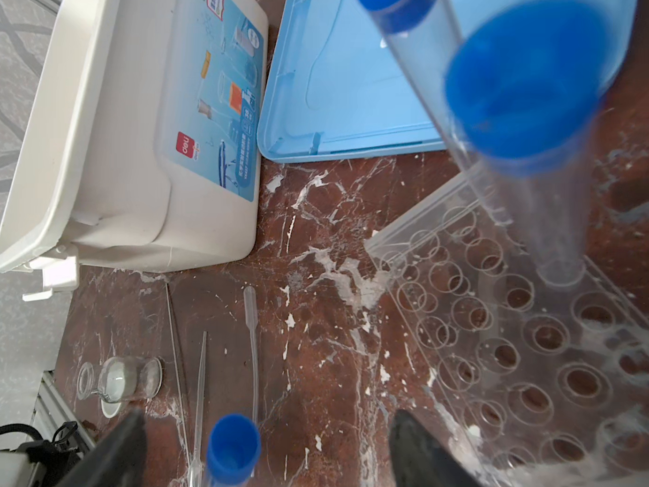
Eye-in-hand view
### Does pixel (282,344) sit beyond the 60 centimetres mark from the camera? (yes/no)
No

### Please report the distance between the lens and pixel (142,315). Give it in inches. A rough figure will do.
16 inches

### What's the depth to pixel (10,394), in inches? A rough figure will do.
21 inches

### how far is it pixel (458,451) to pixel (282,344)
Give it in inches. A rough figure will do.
5 inches

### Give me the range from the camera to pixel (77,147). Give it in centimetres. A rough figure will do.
15 centimetres

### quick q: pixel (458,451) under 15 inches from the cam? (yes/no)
Yes

